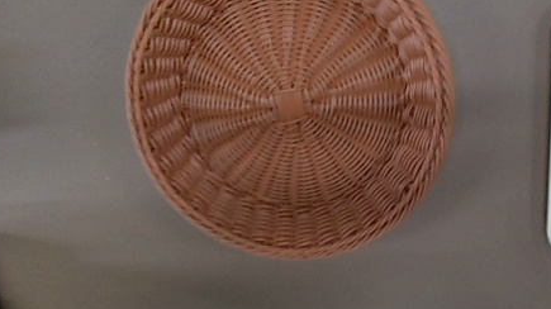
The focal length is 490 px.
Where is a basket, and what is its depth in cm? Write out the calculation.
Pixel: (291, 84)
Opposite edges: (127, 95), (452, 95)
Size in the image = 452 - 127 = 325 px
True size: about 28.6 cm
Distance from the camera = focal length * true size / size in the image = 490 * 28.6 / 325 = 43.1 cm
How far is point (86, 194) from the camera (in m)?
0.532
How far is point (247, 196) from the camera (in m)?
0.510
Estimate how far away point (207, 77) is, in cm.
47.3
